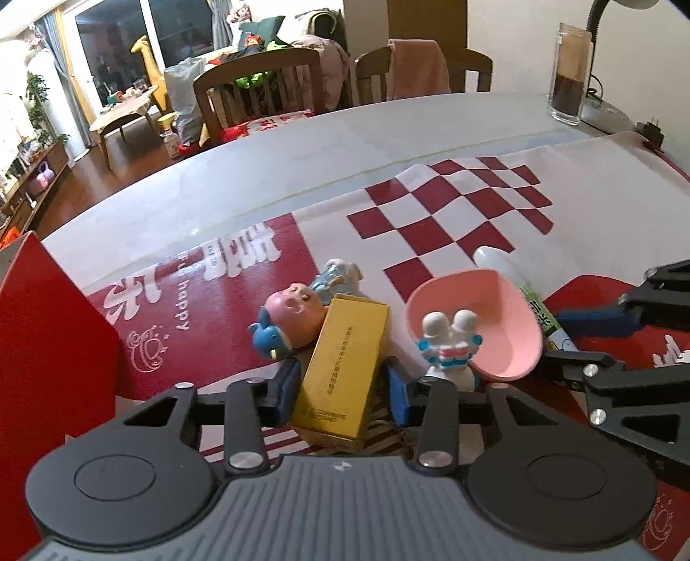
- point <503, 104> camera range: 42 cm
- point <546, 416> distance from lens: 7 cm
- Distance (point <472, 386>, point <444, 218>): 14 cm
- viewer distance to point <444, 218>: 24 cm
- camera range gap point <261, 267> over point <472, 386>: 9 cm
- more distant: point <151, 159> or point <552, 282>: Point <151, 159>
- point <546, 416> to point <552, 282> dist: 15 cm
